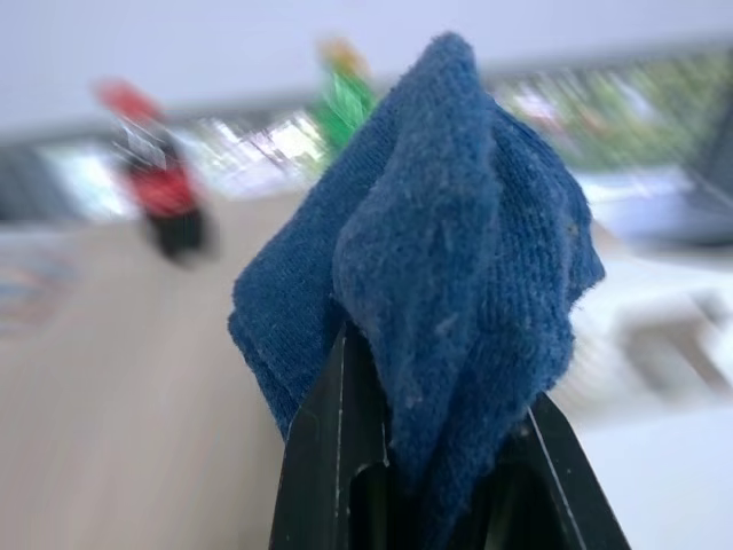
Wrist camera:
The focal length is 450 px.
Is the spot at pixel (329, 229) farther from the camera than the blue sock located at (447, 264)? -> Yes.
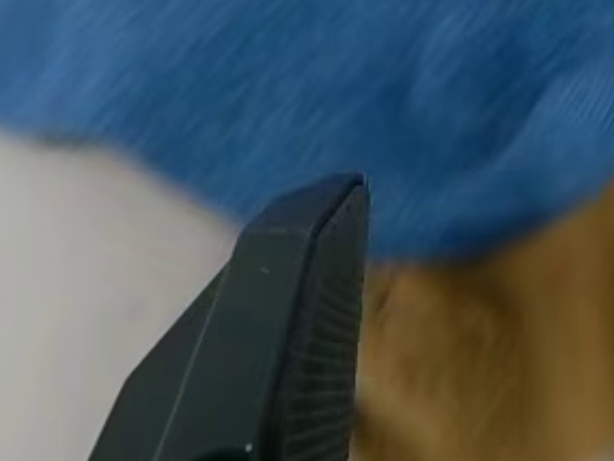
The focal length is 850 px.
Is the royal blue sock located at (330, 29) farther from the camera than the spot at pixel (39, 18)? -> No.
